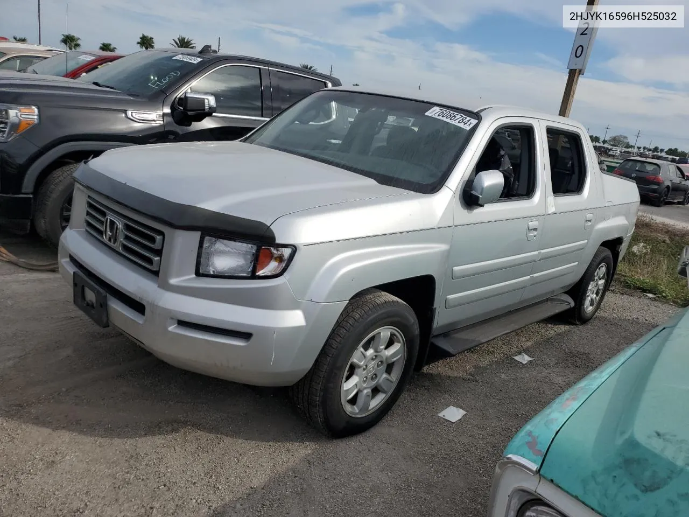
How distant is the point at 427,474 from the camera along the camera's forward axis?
279 cm

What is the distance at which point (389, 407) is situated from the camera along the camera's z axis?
10.4 feet

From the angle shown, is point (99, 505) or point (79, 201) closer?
point (99, 505)

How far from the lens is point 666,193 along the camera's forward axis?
20.7m

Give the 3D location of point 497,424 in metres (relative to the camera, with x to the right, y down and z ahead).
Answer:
(0.91, 0.99, 3.38)

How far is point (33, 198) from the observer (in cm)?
461

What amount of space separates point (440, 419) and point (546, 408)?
1616 mm

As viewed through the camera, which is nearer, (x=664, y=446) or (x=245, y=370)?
(x=664, y=446)

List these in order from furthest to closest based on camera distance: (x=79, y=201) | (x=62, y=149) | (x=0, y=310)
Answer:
(x=62, y=149) → (x=0, y=310) → (x=79, y=201)

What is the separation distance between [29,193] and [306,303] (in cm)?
326

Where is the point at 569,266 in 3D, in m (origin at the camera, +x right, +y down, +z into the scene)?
(1.79, 0.06, 4.49)

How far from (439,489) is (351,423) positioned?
0.54m

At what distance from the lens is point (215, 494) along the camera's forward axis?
2441 mm

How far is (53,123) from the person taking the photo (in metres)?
4.58

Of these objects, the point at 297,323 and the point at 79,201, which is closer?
the point at 297,323

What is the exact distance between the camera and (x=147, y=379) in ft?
10.7

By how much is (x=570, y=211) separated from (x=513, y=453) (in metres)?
2.96

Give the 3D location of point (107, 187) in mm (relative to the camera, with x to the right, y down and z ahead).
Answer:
(-1157, -349, 2768)

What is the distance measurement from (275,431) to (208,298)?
0.94m

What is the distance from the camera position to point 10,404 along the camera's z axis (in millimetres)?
2846

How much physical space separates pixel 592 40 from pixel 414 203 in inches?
226

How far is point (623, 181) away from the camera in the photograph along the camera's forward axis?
5.21 metres

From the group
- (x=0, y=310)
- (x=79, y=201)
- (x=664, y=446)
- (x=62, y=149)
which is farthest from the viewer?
(x=62, y=149)
